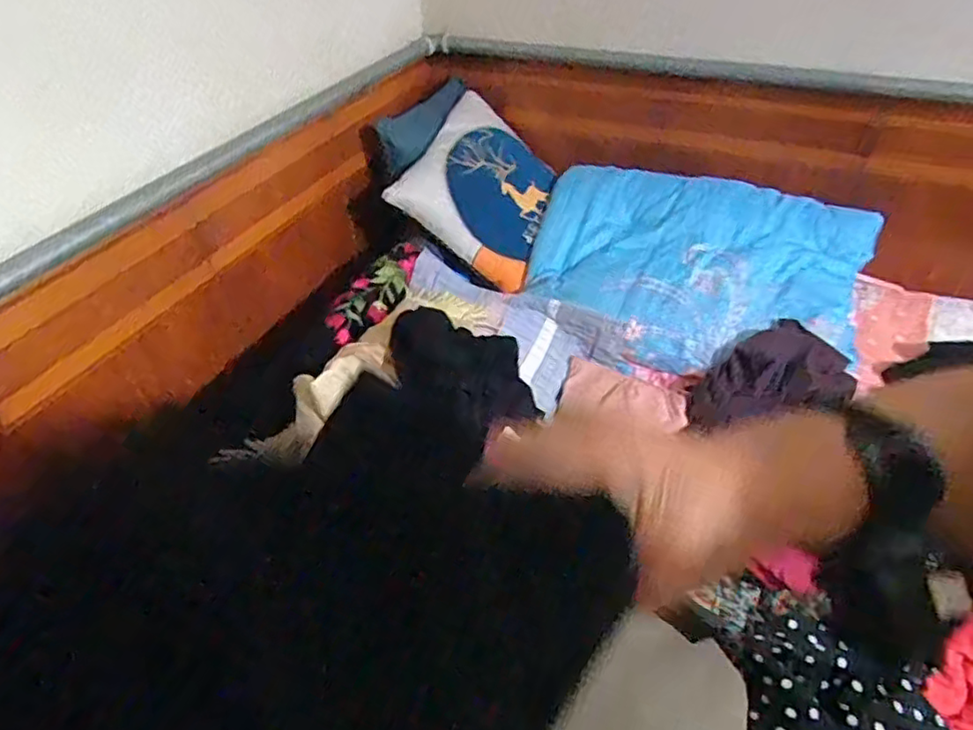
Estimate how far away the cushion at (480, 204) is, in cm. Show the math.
Opposite edges: (388, 185), (520, 291)
Physical size ~ 37.2 cm
Size in the image = sqrt((520 - 388)**2 + (291 - 185)**2) = 169 px
Focal length ~ 640 px
Distance = focal length * physical size / size in the image = 640 * 37.2 / 169 = 140.9 cm
